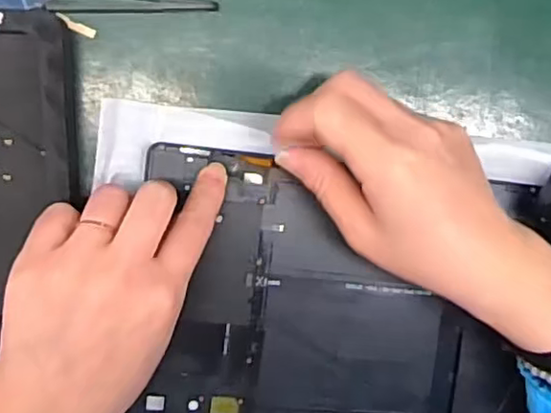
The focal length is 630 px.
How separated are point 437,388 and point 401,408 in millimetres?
23

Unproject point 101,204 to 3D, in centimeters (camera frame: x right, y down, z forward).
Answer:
(-7.6, -0.1, 28.2)

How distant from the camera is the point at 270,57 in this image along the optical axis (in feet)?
1.059

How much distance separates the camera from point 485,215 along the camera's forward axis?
0.281 metres

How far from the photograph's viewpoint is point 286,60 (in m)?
0.324

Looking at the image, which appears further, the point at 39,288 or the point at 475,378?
the point at 475,378

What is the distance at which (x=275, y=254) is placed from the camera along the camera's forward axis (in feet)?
1.099

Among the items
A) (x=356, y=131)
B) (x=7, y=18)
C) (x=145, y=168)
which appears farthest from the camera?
(x=145, y=168)

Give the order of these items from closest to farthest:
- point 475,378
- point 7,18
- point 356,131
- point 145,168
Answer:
point 356,131, point 7,18, point 145,168, point 475,378

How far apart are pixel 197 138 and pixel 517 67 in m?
0.179

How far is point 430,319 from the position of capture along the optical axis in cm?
34.9

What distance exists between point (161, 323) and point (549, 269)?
0.179 meters

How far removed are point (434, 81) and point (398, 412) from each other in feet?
0.602

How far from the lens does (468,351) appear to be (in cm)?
35.2

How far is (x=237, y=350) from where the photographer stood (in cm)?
34.1

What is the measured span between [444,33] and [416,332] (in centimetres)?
16.5

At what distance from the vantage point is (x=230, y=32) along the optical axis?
31.8cm

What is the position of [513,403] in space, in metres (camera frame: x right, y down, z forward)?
(0.135, 0.111, 0.355)

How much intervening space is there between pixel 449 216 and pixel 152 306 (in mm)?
131

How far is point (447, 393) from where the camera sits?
1.165 feet

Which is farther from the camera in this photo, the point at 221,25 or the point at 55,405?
the point at 221,25

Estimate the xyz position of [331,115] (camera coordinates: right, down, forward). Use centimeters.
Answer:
(2.4, -3.9, 26.6)

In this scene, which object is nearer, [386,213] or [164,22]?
[386,213]
